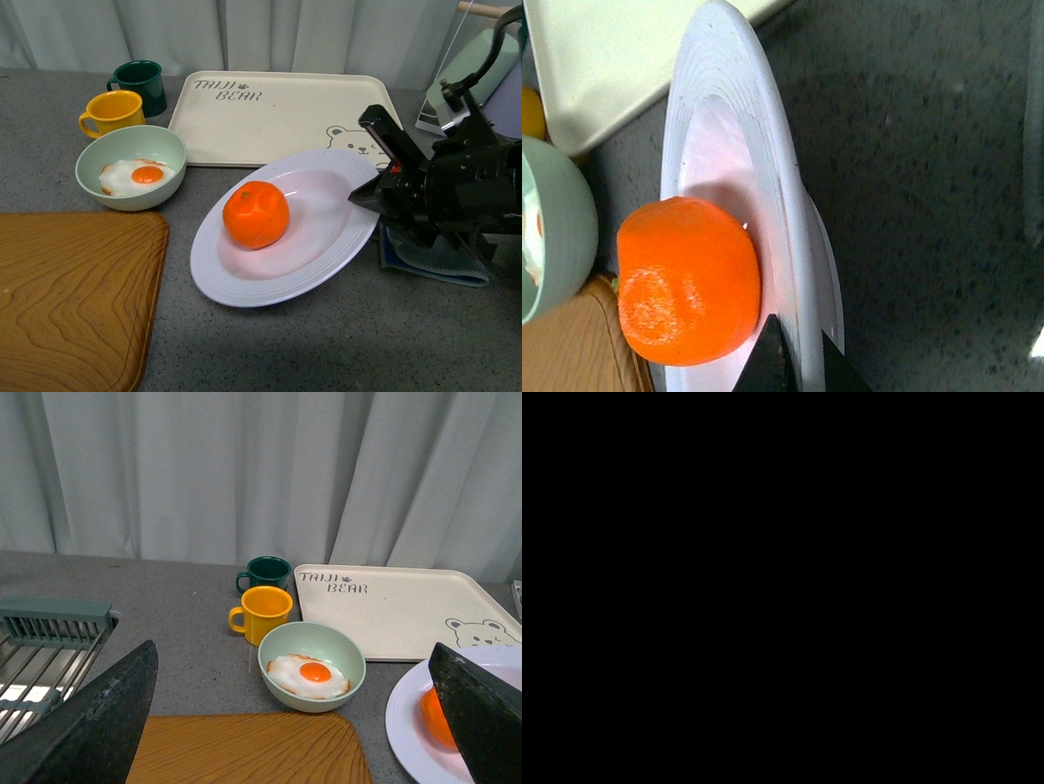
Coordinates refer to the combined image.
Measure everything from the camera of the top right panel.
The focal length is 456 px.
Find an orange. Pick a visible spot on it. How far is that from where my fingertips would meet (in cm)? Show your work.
Where the fingertips would meet: pixel (775, 327), depth: about 10.0 cm
Orange: pixel (690, 280), depth: about 14.3 cm
Ahead = object depth - fingertip depth = 14.3 - 10.0 = 4.3 cm
Right of the fingertips: about -2.4 cm
Down from the fingertips: about -0.5 cm
Straight-line distance = sqrt(ahead^2 + right^2 + down^2) = sqrt(4.3^2 + (-2.4)^2 + (-0.5)^2) = 4.9 cm
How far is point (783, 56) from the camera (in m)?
0.20
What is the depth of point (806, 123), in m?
0.20
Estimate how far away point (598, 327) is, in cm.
32.1
